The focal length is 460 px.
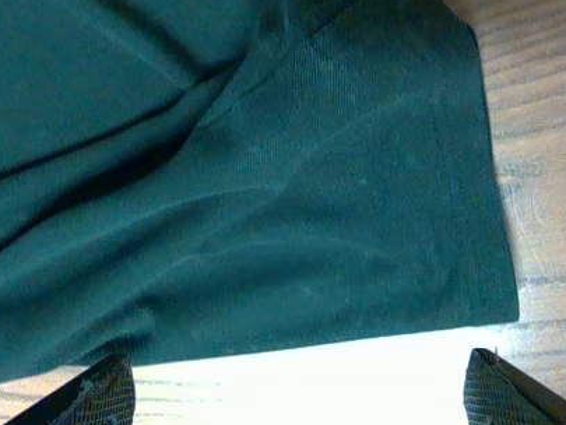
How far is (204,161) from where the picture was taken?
8.01 inches

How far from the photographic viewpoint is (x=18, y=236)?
9.97 inches

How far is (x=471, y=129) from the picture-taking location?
0.602ft

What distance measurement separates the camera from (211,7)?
19.3cm

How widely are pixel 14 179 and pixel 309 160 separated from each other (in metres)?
0.159

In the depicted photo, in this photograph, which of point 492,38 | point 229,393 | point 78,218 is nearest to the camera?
point 492,38

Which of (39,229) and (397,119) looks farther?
(39,229)

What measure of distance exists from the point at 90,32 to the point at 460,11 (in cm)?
15.9

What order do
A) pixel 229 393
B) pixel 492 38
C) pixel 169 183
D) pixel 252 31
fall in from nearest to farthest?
1. pixel 492 38
2. pixel 252 31
3. pixel 169 183
4. pixel 229 393

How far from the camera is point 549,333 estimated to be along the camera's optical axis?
0.670 feet

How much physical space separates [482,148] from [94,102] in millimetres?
178

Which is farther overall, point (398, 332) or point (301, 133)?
point (398, 332)

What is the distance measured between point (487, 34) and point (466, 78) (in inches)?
0.69

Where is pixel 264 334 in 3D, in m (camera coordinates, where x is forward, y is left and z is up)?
(0.238, 0.009, -0.064)

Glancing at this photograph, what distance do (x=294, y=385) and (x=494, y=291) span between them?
116 millimetres

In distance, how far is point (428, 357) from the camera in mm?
223

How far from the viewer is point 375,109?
18.5cm

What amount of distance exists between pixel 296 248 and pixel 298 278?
0.016 metres

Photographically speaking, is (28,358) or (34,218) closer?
(34,218)

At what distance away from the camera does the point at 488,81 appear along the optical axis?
0.177 metres

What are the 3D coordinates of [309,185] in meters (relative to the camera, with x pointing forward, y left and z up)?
(0.207, -0.012, 0.012)

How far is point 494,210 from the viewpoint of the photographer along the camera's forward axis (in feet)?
0.631

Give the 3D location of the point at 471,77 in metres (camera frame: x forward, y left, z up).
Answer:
(0.177, -0.075, 0.053)
